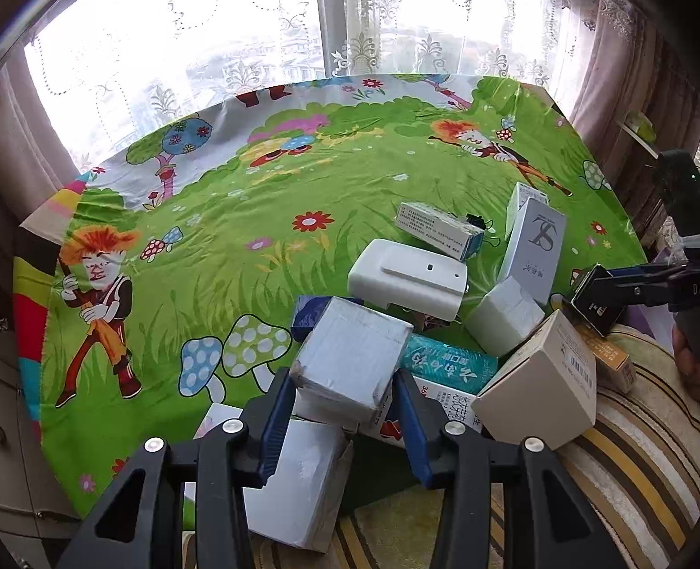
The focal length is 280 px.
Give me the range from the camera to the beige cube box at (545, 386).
The camera is 0.096 meters from the beige cube box at (545, 386).

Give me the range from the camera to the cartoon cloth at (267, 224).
The camera is 0.281 meters from the cartoon cloth at (267, 224).

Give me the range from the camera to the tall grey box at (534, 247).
The camera is 0.187 meters from the tall grey box at (534, 247).

